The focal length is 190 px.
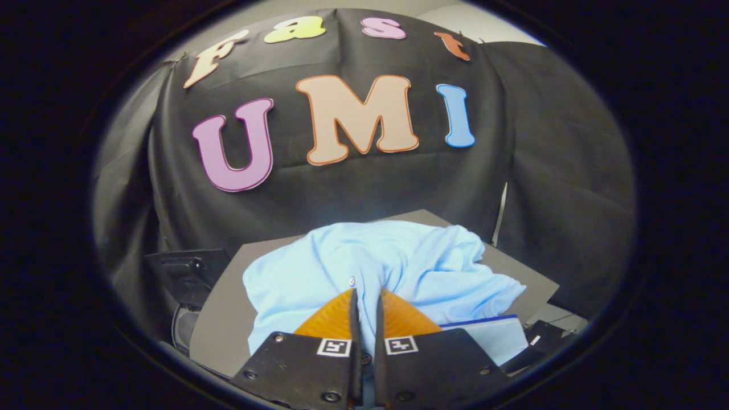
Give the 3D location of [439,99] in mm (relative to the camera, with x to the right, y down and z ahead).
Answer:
(239, -441, 492)

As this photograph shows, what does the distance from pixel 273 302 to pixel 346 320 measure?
0.074m

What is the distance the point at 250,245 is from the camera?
0.985 ft

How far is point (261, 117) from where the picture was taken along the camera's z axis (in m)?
0.387

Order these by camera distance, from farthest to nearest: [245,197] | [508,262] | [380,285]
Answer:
[245,197] → [508,262] → [380,285]

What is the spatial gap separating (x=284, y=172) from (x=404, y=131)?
38.2 centimetres

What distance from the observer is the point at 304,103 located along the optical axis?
1.328 feet

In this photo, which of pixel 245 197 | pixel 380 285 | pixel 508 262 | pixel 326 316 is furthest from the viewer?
pixel 245 197

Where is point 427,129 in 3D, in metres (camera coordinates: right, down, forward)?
(0.189, -0.309, 0.529)

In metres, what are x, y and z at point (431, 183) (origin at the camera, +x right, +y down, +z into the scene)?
(0.217, -0.118, 0.618)

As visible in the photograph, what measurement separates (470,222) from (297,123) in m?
0.818

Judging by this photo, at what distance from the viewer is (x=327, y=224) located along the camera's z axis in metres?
0.587

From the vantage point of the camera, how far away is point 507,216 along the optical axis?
846mm

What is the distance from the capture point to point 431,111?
1.657 feet

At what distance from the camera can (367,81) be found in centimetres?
41.4

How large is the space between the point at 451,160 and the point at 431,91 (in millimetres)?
296

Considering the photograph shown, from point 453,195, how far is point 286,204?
0.599m

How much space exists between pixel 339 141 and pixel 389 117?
17.1cm

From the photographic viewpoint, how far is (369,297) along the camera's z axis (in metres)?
0.124

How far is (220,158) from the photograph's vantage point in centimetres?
41.6

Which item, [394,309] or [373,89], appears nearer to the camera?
[394,309]

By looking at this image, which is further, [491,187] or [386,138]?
[491,187]
